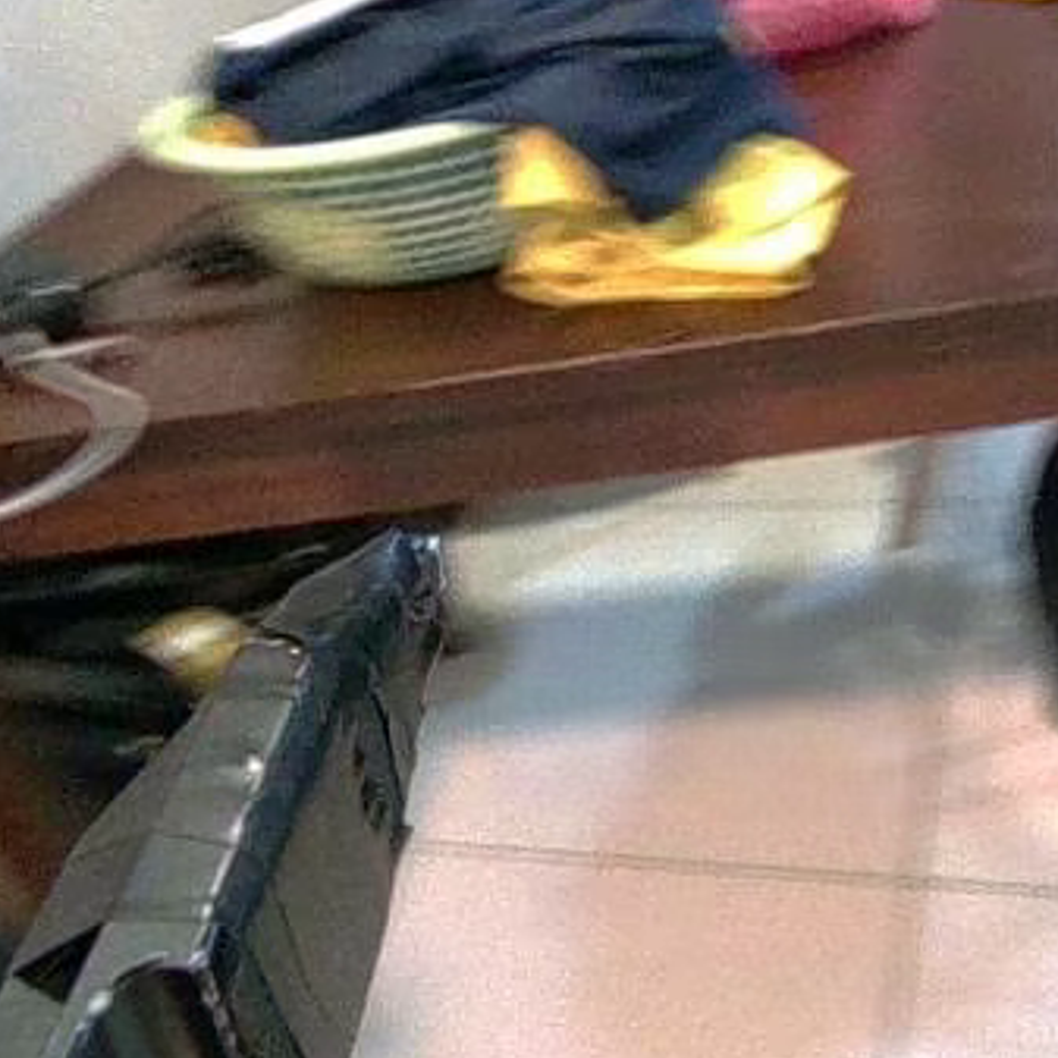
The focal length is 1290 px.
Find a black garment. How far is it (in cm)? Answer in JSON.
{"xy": [635, 73], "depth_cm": 56.4}
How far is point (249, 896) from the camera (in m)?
0.070
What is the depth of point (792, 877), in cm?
104.8
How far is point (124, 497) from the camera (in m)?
0.582
